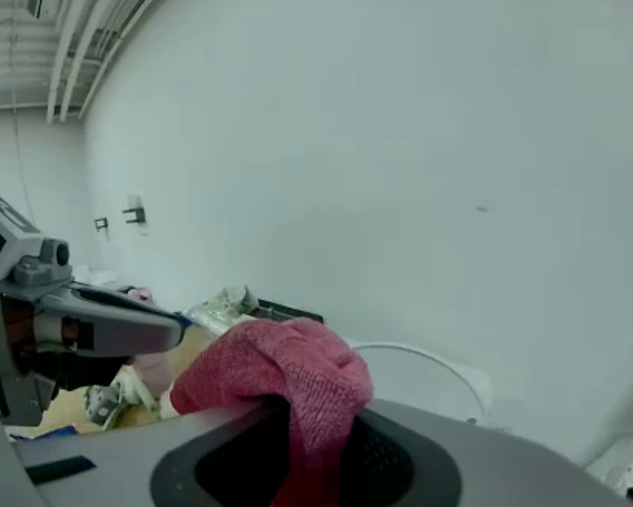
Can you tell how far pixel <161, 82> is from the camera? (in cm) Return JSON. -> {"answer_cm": 102.8}
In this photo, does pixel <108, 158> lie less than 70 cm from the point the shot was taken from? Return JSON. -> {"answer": false}
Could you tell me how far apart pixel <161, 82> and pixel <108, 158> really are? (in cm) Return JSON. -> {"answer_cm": 116.7}
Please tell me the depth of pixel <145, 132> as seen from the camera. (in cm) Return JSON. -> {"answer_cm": 117.7}
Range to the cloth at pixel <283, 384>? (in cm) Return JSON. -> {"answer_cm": 8.7}
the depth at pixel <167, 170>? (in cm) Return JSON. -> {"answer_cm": 109.1}
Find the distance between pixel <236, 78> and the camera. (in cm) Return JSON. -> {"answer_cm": 75.5}
